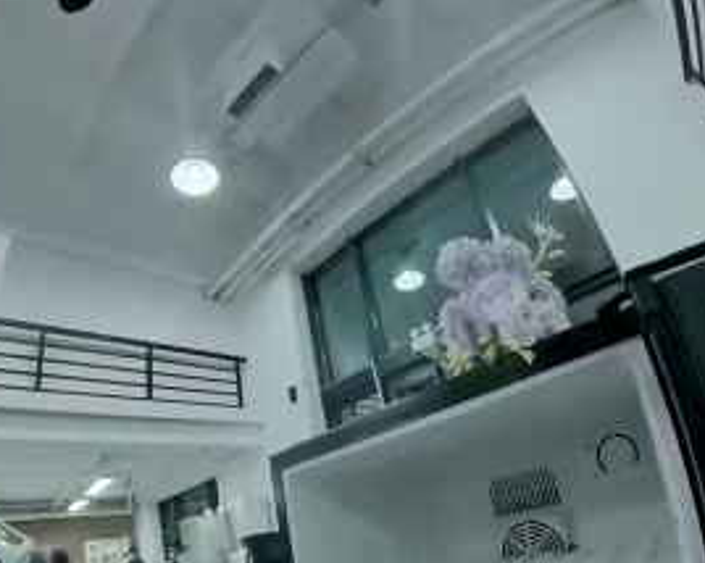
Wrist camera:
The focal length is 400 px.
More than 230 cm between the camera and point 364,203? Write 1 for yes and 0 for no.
1

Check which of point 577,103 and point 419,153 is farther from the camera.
point 419,153

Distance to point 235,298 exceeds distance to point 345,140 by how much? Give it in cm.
120 cm

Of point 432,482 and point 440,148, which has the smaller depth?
point 432,482

